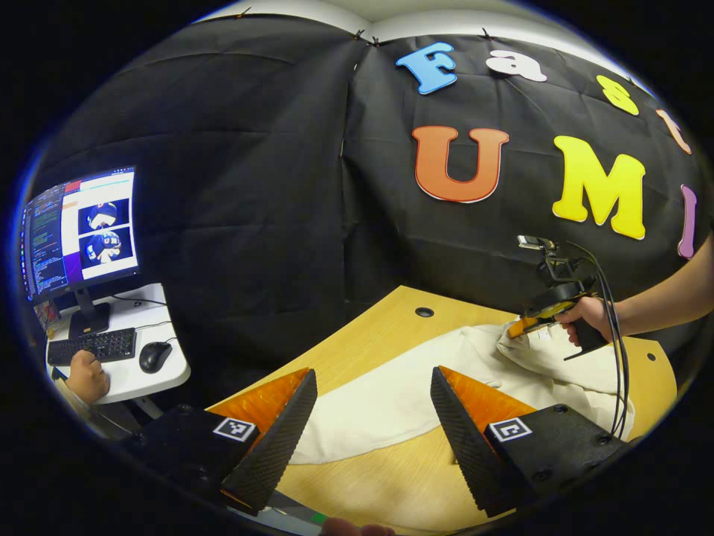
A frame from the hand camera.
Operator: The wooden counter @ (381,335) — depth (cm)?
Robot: Around 48.8 cm
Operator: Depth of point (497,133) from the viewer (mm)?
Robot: Around 512 mm
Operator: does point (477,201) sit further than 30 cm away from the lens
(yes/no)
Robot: Yes
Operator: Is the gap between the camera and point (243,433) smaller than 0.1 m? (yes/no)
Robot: Yes
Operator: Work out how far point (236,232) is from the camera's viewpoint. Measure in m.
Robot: Around 0.648 m
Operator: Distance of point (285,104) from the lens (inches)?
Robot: Around 22.5 in
